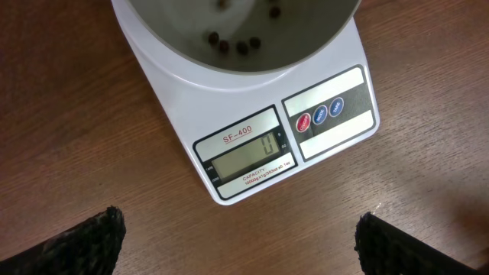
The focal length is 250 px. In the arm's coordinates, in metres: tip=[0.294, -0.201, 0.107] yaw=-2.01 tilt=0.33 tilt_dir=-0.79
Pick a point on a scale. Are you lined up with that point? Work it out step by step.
Scale: at (252, 145)
Going straight down, the gripper lands at: (228, 163)
Offset right in the image ≈ 0.018 m
Offset up in the image ≈ 0.014 m
Image right, in the arm's axes = (cos(yaw), sin(yaw)) = (cos(-2.01), sin(-2.01)) = (-0.425, -0.905)
Image up, in the arm's axes = (-sin(yaw), cos(yaw)) = (0.905, -0.425)
Move = offset right * image right + offset up * image up = 0.018 * (-0.425, -0.905) + 0.014 * (0.905, -0.425) = (0.005, -0.022) m
Goal = tip + move = (0.294, -0.201) + (0.005, -0.022) = (0.299, -0.223) m
Distance to move = sqrt(0.005^2 + (-0.022)^2) = 0.023 m
Lined up (within 0.02 m)? 0.023 >= 0.02, so no
